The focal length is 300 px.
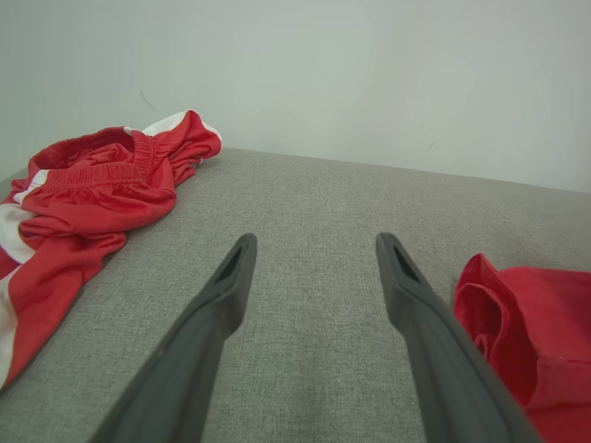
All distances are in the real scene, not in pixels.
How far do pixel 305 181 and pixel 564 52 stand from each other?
22.31 inches

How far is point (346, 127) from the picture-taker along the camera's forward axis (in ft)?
1.879

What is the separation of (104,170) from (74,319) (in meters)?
0.111

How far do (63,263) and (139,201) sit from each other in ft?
0.225

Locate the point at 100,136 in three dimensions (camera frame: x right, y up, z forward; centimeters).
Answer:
(-21.4, 9.3, 32.8)

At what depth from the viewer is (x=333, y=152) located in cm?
59.9

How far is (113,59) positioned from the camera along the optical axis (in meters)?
0.522

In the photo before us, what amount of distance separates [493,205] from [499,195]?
47 mm

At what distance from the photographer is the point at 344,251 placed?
0.245 metres

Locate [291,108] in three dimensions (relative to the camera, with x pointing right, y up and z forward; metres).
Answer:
(-0.009, 0.213, 0.558)

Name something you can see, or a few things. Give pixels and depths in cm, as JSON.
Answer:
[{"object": "shorts", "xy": [96, 191], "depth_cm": 22.9}]

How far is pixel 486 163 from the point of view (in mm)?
602

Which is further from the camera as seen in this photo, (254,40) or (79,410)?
(254,40)

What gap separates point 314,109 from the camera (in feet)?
1.830

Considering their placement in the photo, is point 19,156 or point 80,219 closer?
point 80,219

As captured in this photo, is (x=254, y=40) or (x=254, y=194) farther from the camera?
(x=254, y=40)

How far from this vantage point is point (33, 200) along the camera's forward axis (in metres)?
0.226

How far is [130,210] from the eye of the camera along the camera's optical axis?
23.4cm
